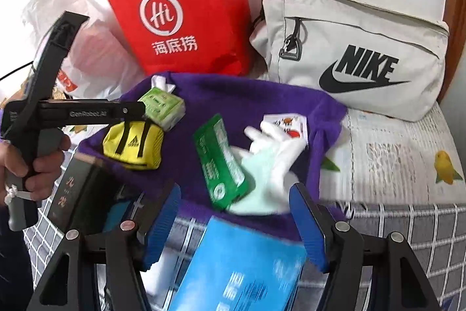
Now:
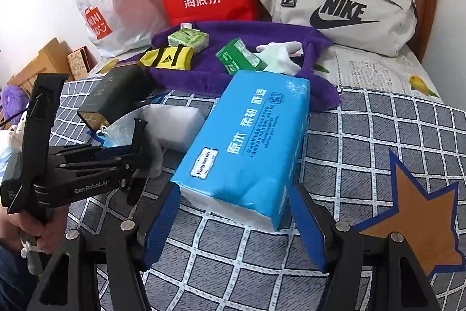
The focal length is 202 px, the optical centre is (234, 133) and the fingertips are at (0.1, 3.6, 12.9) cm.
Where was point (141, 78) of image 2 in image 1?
[104, 175]
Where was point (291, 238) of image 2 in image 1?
out of view
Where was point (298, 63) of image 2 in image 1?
[300, 170]
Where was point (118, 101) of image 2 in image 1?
[83, 213]
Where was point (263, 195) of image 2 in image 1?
out of view
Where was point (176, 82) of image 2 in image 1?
[144, 186]
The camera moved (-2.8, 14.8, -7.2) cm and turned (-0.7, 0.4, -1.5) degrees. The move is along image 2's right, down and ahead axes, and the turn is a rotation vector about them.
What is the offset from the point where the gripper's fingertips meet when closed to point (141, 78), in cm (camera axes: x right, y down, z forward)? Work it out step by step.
Same point in image 1: (104, 175)
Lens distortion: too large to triangulate
Estimated depth ≈ 30.1 cm
Right of the camera ≈ -15.5 cm
Down from the camera ≈ -9.0 cm
Offset = (right, down, depth) - fingertips = (-15.5, -9.0, 30.1) - (0.1, 3.6, 12.9) = (-15.6, -12.6, 17.2) cm
Between the fingers? no
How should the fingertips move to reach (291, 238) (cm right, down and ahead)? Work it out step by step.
Same point in image 1: out of view, so can't triangulate
Estimated depth ≈ 15.3 cm
Right of the camera ≈ 4.9 cm
Down from the camera ≈ 9.1 cm
Offset = (right, down, depth) - fingertips = (4.9, 9.1, 15.3) - (0.1, 3.6, 12.9) = (4.8, 5.5, 2.4) cm
Between the fingers? no
